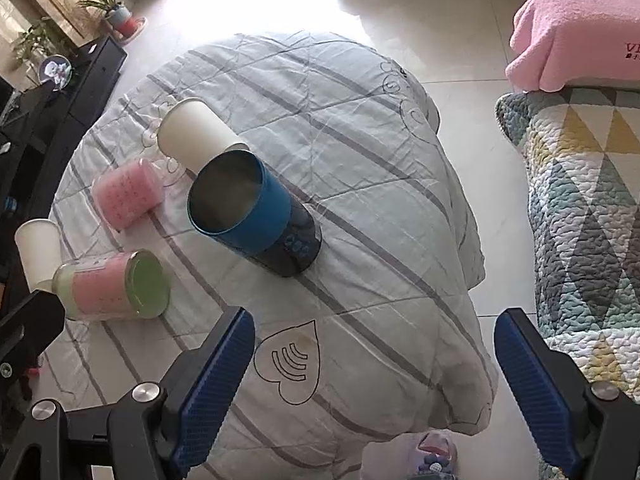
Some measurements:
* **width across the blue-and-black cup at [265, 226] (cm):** 6
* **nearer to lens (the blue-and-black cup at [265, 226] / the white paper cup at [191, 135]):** blue-and-black cup
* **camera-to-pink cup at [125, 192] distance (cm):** 36
